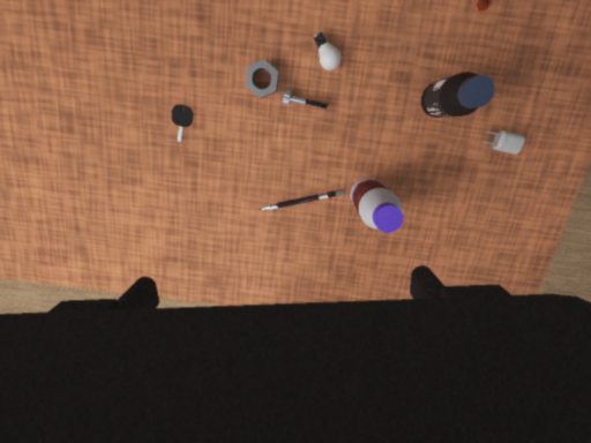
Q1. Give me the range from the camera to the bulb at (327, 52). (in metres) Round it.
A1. 0.37

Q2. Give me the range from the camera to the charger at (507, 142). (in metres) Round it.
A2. 0.40

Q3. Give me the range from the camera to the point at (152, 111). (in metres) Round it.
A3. 0.42

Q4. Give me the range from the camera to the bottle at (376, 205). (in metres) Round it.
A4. 0.34

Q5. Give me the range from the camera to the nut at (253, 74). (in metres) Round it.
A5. 0.39

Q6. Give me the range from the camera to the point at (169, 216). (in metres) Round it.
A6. 0.47

